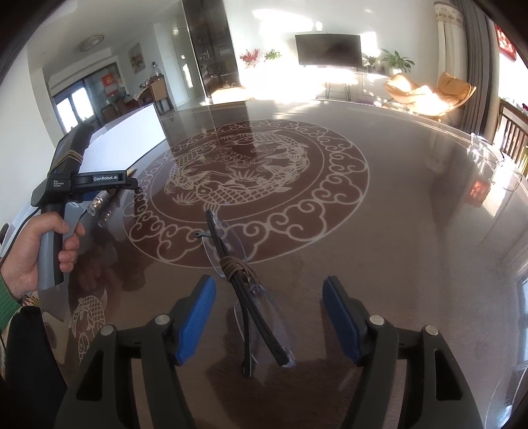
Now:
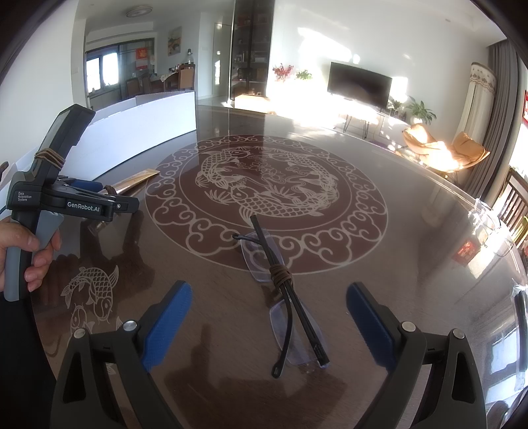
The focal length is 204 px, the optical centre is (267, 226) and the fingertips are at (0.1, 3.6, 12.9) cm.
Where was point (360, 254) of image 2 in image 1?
[337, 222]
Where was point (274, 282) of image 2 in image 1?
[226, 278]
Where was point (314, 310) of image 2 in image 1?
[284, 298]
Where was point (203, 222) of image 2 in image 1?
[171, 229]
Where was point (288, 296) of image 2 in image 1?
[239, 293]
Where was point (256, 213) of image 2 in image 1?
[219, 205]
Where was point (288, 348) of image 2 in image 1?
[252, 347]
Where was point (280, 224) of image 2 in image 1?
[244, 210]
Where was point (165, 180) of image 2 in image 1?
[138, 196]
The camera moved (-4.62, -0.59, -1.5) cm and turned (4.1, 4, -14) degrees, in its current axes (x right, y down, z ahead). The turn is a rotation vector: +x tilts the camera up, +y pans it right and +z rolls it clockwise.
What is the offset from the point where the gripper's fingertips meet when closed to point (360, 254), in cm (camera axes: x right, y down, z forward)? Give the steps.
In image 1: (337, 222)
Lens distortion: too large to triangulate
Depth ≈ 18.5 cm
Right of the camera ≈ 9.2 cm
Down from the camera ≈ 2.8 cm
Offset = (right, down, depth) − fingertips = (9.2, 2.8, 18.5) − (0.1, 3.6, 12.9) = (9.1, -0.8, 5.6) cm
Would the fingertips close on that exact spot? no
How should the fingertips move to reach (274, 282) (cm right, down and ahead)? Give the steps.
In image 1: (226, 278)
Lens distortion: small
With the camera's turn undone = (226, 278) rotated by (-4.1, -4, 14) degrees = (196, 281)
Parallax in x = 196 − 274 = -78 px
Pixels from centre = 196 − 267 = -71 px
Depth = (focal length × move right − pixels from centre × move ahead) / parallax = (204 × (-4.62) − (-71) × (-1.5)) / (-78) = (-942.48 − 106.5) / (-78) = -1048.98 / (-78) = 13.4 cm
Right of the camera = (x − centre x) × depth / focal length = (274 − 267) × 13.4 / 204 = 0.5 cm
Down from the camera = (y − centre y) × depth / focal length = (282 − 226) × 13.4 / 204 = 3.7 cm
Offset = (right, down, depth) − fingertips = (0.5, 3.7, 13.4) − (0.1, 3.6, 12.9) = (0.4, 0.1, 0.5) cm
Would the fingertips close on that exact spot? maybe
